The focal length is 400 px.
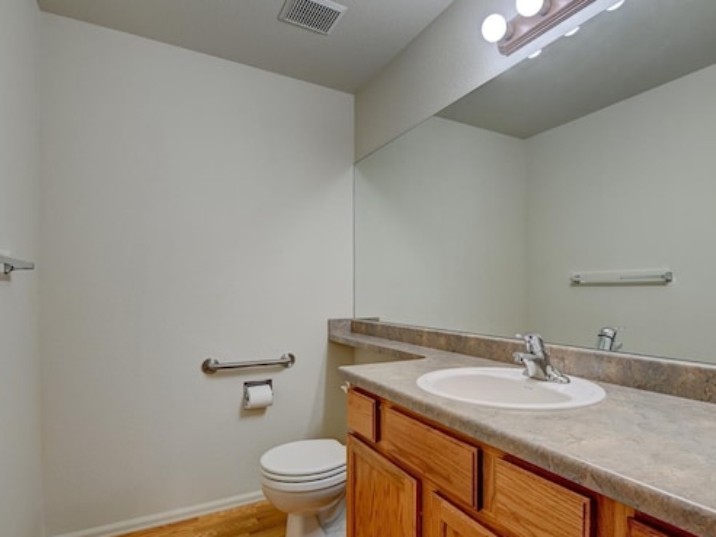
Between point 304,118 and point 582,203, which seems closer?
point 582,203

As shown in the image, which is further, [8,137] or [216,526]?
[216,526]

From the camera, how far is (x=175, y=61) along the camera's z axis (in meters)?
2.16

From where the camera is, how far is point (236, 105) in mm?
2284

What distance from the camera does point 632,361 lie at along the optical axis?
1062 millimetres

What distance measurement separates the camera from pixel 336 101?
2.56m

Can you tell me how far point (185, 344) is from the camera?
2125 mm

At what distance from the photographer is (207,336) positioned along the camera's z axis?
2.16 meters

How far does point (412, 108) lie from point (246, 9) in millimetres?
869

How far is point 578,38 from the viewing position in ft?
4.27

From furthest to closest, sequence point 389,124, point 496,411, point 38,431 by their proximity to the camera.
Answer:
point 389,124 > point 38,431 > point 496,411

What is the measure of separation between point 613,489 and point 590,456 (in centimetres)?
7

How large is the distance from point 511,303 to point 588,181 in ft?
1.80

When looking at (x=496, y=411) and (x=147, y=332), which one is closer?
(x=496, y=411)

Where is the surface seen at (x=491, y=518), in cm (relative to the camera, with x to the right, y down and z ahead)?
(28, 53, 81)

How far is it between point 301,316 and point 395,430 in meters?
1.33

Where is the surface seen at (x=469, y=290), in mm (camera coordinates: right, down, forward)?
(537, 105, 1872)

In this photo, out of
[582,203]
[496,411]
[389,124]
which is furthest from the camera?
[389,124]

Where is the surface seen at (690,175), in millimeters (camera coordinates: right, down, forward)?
(900, -251, 1016)

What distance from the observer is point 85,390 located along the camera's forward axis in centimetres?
195

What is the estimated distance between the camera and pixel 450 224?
205cm

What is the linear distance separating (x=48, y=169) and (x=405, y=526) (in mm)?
2067

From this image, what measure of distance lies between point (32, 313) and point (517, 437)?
195 centimetres
